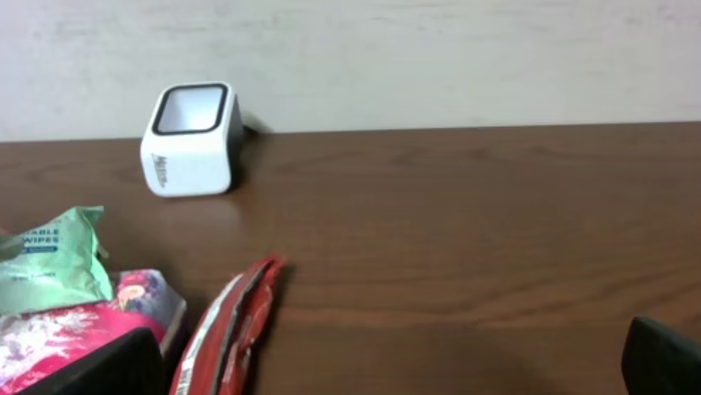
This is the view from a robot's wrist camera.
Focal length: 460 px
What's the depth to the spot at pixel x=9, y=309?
27.6 cm
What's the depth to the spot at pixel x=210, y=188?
48.6 cm
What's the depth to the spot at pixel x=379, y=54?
55.7 cm
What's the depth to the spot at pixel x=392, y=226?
41.8 cm
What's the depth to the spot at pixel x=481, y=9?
51.9 cm
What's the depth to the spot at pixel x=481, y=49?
54.2 cm
